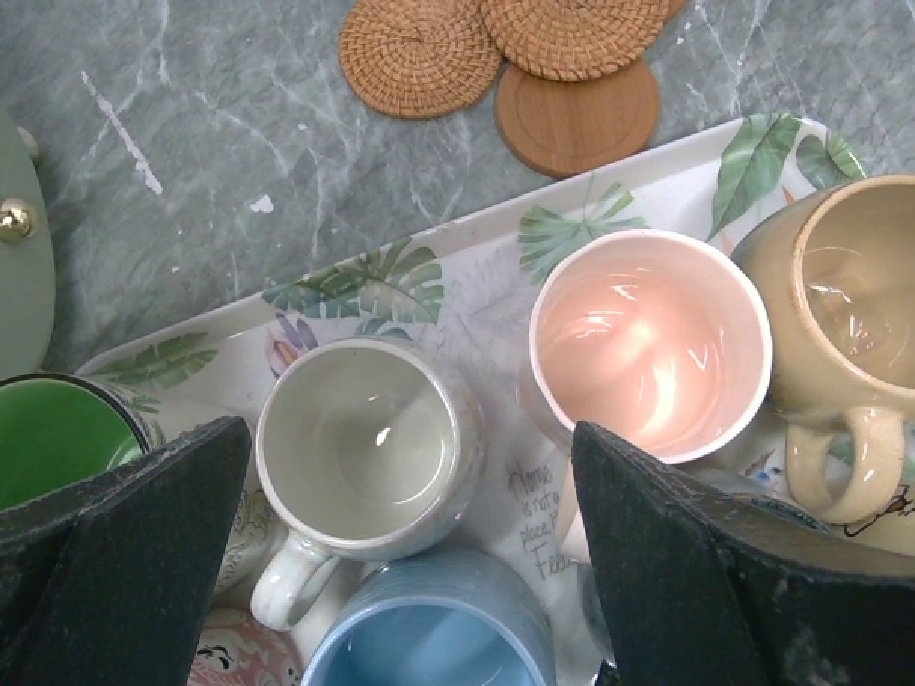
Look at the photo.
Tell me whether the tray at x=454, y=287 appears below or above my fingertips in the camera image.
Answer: above
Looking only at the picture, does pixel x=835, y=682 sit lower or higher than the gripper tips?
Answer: lower
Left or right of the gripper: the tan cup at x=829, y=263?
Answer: right
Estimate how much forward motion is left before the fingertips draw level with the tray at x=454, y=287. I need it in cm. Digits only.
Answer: 15.5
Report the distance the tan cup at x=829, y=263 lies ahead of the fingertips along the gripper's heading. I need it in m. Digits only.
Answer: 0.135
